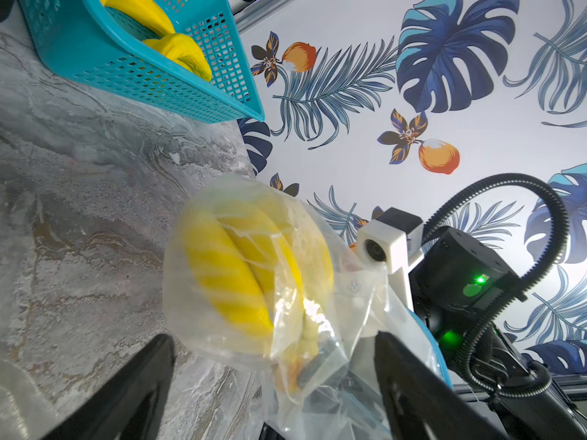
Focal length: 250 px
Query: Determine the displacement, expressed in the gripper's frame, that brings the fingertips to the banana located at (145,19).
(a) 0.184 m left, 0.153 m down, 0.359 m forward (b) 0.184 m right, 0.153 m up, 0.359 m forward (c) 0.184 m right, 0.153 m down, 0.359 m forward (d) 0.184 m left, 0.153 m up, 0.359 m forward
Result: d
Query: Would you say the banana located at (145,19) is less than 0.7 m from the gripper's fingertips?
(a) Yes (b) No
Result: a
